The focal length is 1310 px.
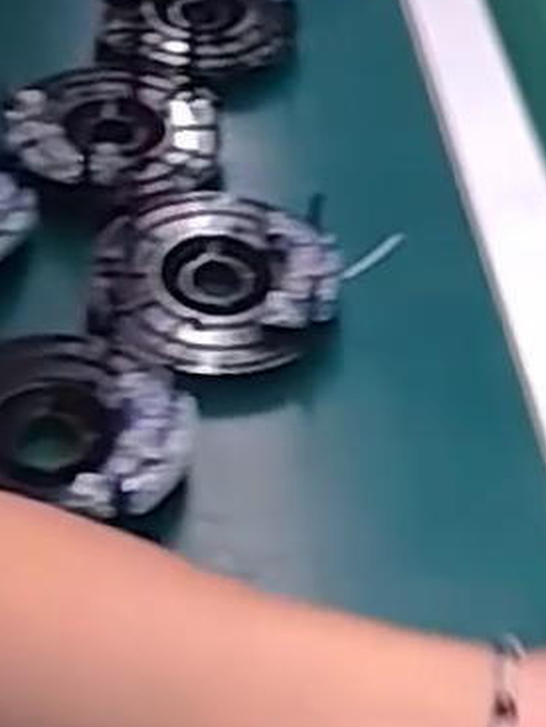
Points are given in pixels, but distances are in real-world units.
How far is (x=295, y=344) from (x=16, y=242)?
0.128 metres

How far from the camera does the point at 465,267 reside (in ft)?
1.858

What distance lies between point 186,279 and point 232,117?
0.388ft

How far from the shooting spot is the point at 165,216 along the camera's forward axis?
1.841ft

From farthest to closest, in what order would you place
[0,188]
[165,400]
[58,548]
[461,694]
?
1. [0,188]
2. [165,400]
3. [58,548]
4. [461,694]

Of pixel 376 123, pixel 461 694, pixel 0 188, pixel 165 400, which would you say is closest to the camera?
pixel 461 694

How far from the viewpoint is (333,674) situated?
34.7cm

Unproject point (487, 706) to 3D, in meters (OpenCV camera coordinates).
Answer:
(0.055, 0.088, 0.333)

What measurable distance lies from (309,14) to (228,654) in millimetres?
420

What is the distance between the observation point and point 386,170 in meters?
0.590

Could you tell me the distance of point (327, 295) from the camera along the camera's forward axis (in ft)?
1.739

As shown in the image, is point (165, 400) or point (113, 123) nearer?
point (165, 400)

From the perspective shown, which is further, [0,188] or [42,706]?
[0,188]

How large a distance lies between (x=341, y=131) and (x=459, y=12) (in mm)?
374

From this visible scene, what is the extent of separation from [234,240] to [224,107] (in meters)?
0.102

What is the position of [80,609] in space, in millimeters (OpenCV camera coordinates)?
(-53, 67, 356)

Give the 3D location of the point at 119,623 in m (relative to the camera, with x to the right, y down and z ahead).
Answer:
(-0.042, 0.071, 0.356)

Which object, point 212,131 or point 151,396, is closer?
point 151,396

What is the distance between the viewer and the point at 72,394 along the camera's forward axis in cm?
49.5

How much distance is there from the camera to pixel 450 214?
1.873ft

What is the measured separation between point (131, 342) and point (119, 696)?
189 mm

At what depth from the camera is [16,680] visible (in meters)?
0.358

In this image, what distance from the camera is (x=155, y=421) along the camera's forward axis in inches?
18.52
